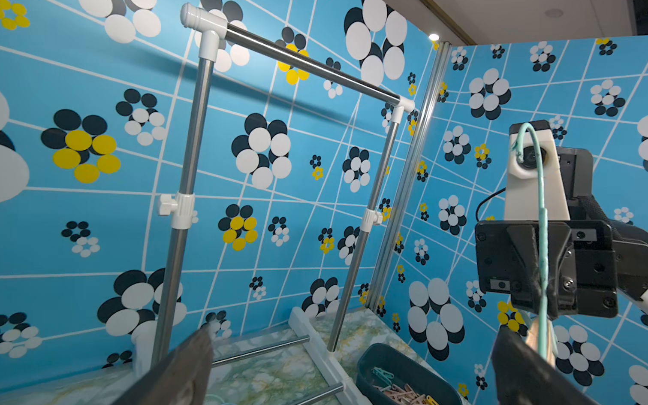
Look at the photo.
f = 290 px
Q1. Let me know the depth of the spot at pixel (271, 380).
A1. The camera sees the spot at pixel (271, 380) at a depth of 71.0 cm.

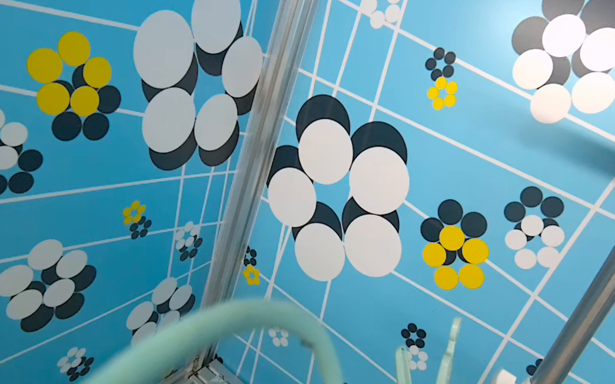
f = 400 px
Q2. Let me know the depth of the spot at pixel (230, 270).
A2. The camera sees the spot at pixel (230, 270) at a depth of 70.5 cm.

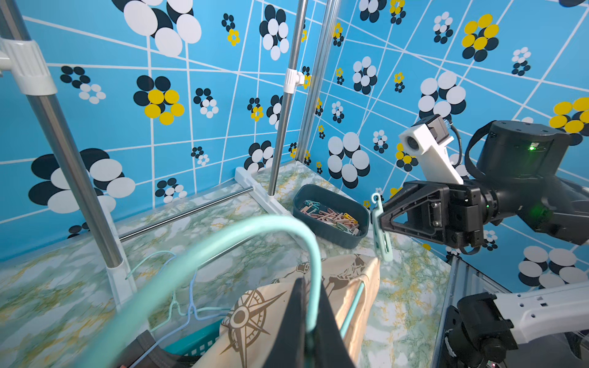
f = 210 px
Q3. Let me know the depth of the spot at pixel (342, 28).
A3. The camera sees the spot at pixel (342, 28) at a depth of 76.1 cm.

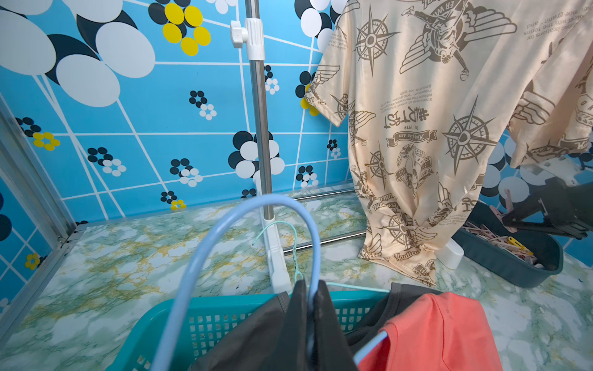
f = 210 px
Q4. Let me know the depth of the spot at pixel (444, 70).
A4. The camera sees the spot at pixel (444, 70) at a depth of 37.0 cm.

